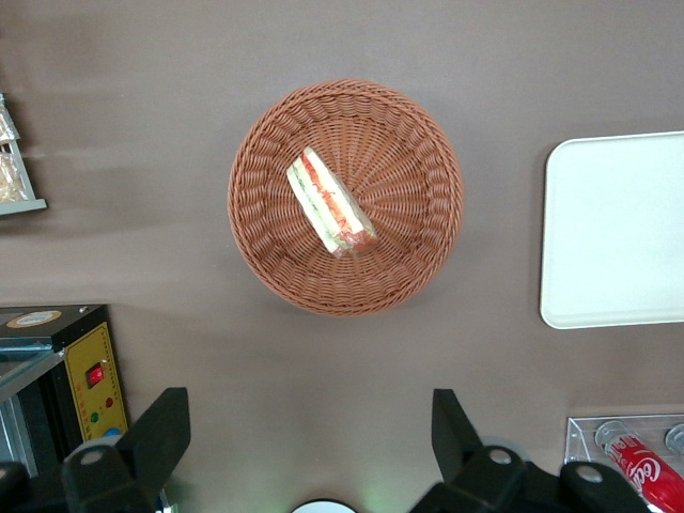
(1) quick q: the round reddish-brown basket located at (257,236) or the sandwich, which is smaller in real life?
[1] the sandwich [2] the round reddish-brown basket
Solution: [1]
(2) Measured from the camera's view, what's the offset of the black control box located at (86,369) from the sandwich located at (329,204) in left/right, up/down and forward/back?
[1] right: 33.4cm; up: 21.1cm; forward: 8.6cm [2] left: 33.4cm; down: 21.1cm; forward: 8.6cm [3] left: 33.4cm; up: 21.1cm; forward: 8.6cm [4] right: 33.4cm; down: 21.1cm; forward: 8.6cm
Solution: [2]
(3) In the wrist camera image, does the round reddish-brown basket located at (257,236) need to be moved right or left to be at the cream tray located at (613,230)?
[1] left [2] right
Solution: [2]
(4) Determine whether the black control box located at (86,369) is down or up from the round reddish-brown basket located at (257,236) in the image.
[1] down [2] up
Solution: [1]
